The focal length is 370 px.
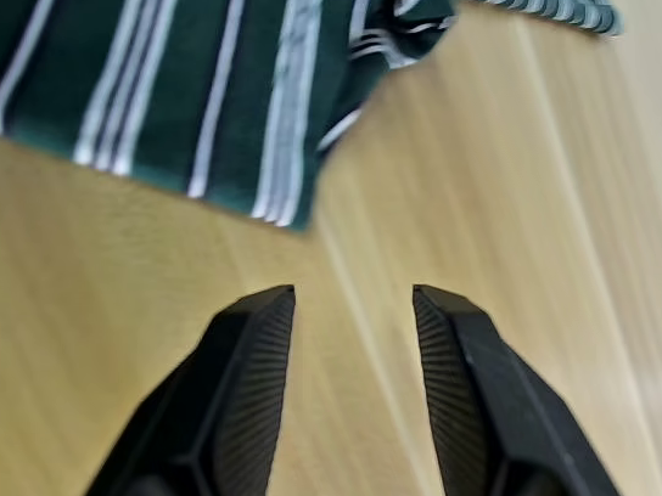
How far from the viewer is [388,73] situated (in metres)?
0.153

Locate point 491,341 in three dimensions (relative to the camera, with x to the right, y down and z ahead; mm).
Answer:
(29, 17, 67)

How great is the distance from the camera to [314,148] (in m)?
0.133

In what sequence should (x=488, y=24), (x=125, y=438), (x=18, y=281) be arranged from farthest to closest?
(x=488, y=24), (x=18, y=281), (x=125, y=438)

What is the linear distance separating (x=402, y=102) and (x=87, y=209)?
0.123 m

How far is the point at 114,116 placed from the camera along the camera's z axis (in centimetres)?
11.0

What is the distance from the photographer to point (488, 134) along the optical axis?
17.8 cm

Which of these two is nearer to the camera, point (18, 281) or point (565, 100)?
point (18, 281)

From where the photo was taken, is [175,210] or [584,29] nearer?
[175,210]

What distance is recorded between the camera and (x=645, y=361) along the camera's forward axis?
20.6 cm

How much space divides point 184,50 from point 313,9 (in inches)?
1.94

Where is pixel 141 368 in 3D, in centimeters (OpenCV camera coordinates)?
(-5.7, 3.7, 10.8)

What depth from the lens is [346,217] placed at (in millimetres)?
141

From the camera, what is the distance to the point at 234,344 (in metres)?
0.065

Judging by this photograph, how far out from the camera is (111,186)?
0.362 feet

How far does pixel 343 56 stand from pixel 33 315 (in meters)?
0.131

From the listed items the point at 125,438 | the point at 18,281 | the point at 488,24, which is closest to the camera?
the point at 125,438

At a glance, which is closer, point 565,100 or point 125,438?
point 125,438

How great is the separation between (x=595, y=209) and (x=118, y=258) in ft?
0.746

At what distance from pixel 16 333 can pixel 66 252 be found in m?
0.025

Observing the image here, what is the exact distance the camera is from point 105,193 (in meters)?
0.110

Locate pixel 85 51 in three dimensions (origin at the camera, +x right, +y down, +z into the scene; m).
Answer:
(-0.071, -0.057, 0.108)
